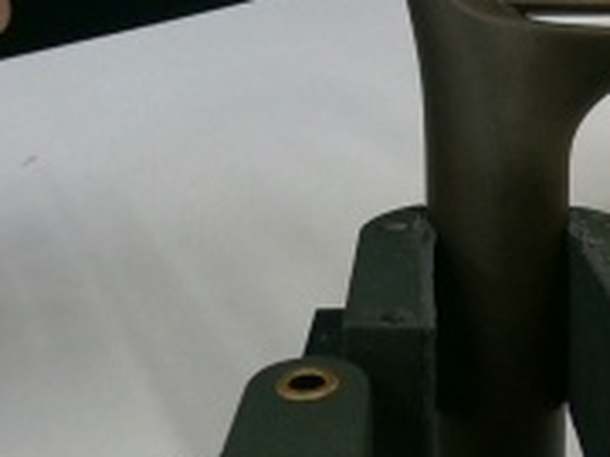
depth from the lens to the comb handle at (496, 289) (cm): 8.7
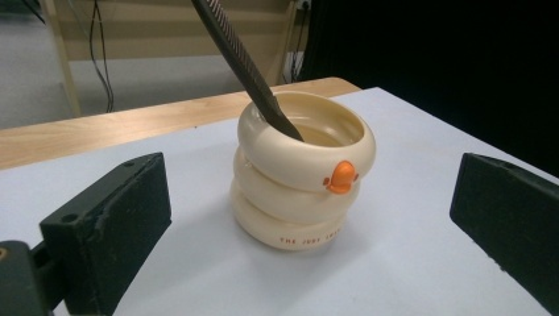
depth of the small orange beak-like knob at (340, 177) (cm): 17.7
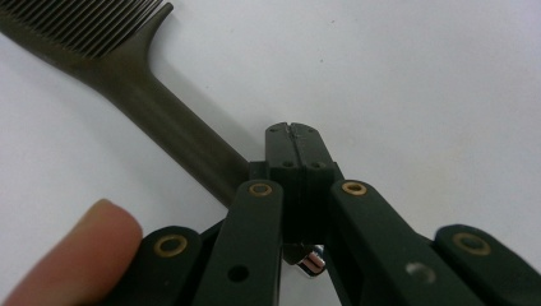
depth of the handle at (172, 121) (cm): 11.2
